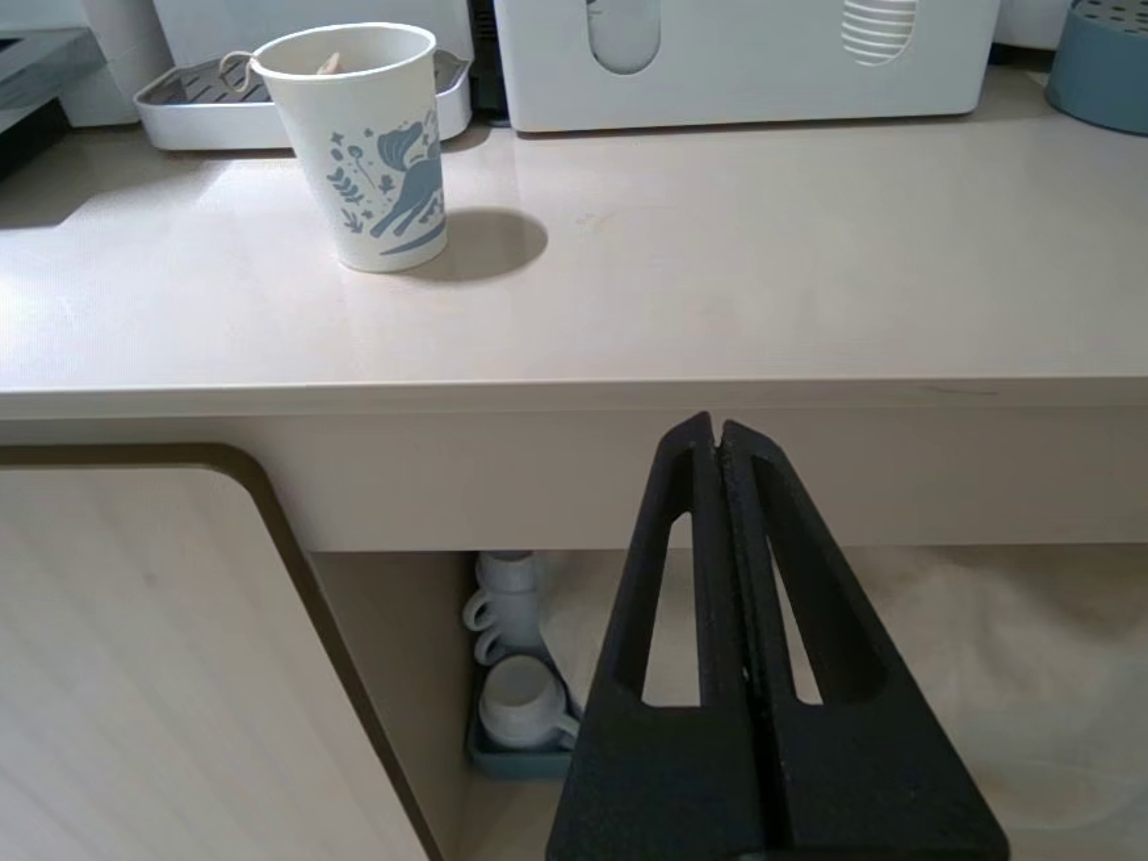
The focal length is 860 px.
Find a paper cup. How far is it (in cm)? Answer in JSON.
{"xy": [359, 113], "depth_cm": 34.4}
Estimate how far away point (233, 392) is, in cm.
34.1
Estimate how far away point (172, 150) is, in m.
0.501
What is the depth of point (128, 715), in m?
0.493
